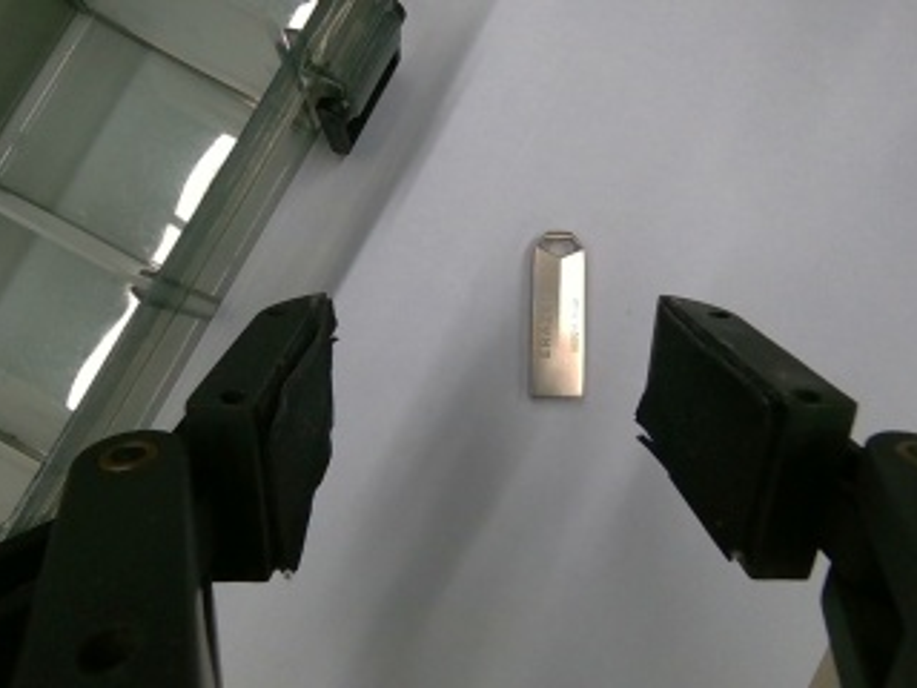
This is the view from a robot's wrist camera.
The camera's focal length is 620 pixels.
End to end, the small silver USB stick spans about 0.039 m.
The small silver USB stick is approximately 0.012 m in width.
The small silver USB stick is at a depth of 0.148 m.
